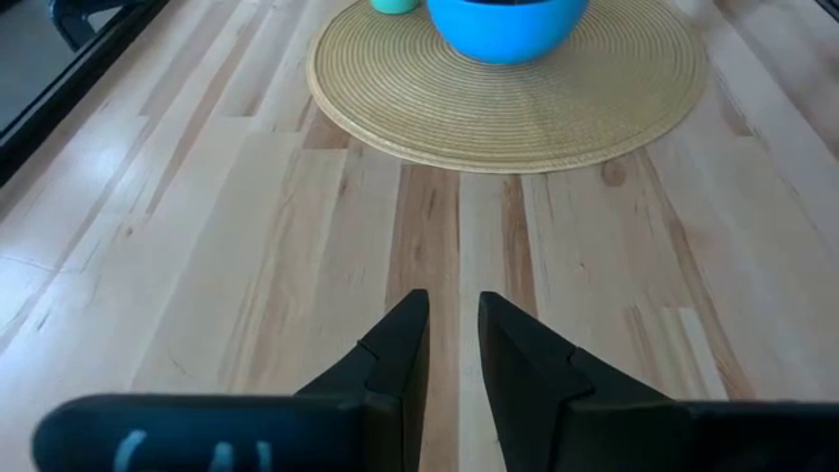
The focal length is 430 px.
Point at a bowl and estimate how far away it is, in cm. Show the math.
Position in the image: (502, 33)
Opposite edges: (439, 32), (570, 32)
Apparent size = 570 - 439 = 131 px
Physical size ≈ 11.4 cm
Distance = focal length · physical size / apparent size = 430 · 11.4 / 131 = 37.4 cm
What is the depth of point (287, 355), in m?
0.24
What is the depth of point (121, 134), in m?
0.37
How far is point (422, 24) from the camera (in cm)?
45.1
